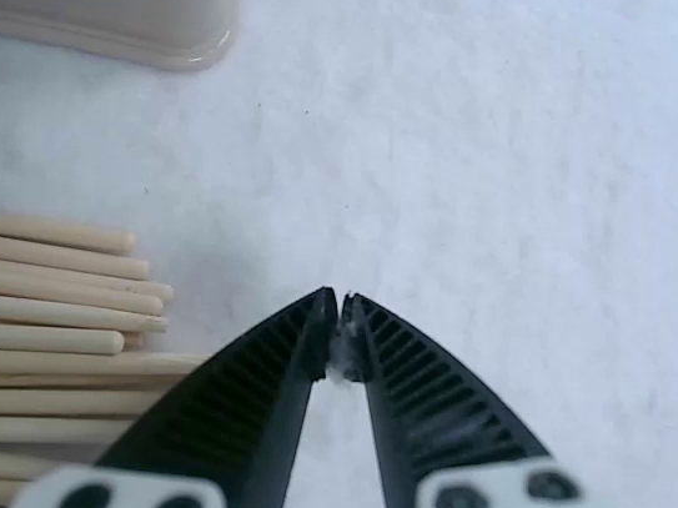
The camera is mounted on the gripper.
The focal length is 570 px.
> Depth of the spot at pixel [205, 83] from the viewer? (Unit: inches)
7.6 in
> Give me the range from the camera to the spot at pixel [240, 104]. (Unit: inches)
7.6 in
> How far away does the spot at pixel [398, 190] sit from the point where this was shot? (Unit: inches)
7.9 in
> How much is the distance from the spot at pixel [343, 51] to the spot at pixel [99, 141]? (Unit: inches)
3.6 in
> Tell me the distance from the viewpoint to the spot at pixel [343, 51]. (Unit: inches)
8.3 in
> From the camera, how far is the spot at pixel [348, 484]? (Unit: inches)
6.9 in
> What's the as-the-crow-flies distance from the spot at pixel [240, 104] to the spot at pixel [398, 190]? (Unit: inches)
2.5 in
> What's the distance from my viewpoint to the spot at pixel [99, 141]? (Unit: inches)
7.1 in
